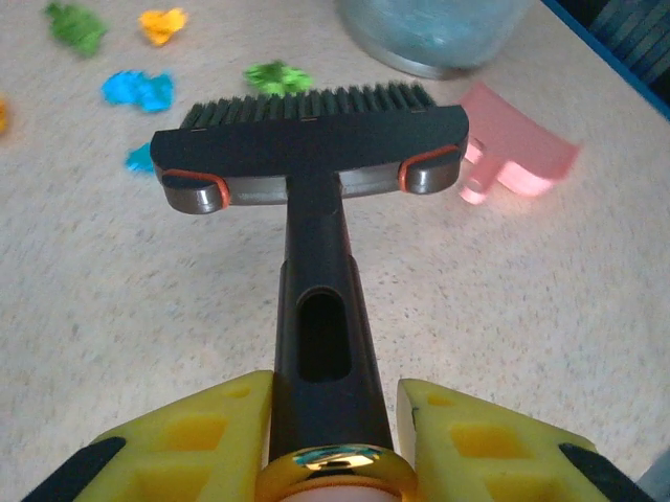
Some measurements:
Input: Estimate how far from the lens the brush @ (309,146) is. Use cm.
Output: 15.9 centimeters
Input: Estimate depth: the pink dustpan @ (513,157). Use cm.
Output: 40.0 centimeters
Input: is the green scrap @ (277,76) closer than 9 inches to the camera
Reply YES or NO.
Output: NO
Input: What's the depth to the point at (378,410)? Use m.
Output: 0.081 meters
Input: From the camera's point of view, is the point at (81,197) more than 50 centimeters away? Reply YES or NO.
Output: NO
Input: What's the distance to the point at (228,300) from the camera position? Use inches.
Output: 12.4 inches
